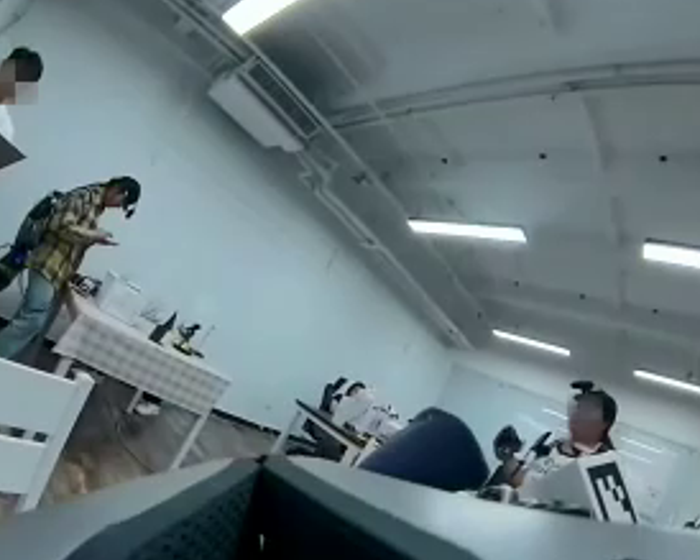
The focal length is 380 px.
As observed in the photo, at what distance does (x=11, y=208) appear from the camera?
7.265 feet

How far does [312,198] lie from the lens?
14.421 feet

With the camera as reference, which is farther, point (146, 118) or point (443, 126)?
point (443, 126)

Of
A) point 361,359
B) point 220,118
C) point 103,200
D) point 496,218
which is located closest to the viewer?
point 103,200

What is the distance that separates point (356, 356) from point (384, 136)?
2.914 metres

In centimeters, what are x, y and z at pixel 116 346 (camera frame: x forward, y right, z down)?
(157.7, -108.8, 32.3)

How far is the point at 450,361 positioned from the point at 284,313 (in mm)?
4077

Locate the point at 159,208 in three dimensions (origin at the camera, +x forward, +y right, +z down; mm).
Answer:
(3121, -1680, -656)

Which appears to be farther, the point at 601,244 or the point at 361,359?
the point at 361,359

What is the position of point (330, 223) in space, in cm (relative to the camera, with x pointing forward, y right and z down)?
(466.9, -22.2, -68.4)

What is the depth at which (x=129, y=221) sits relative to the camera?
115.46 inches

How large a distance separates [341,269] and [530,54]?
3199 millimetres

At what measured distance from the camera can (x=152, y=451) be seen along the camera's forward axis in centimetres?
218.9

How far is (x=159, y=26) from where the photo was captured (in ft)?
9.152

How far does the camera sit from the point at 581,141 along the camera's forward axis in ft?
9.788

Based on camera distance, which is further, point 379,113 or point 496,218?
point 496,218

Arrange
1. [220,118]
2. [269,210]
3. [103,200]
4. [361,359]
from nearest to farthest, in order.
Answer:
[103,200] → [220,118] → [269,210] → [361,359]

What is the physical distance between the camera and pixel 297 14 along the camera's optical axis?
2.626 meters

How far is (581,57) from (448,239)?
3.533 metres

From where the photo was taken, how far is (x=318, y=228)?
4519 millimetres

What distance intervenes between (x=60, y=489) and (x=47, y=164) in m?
2.471

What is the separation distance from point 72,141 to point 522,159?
3.948 m

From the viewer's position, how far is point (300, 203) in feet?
14.014
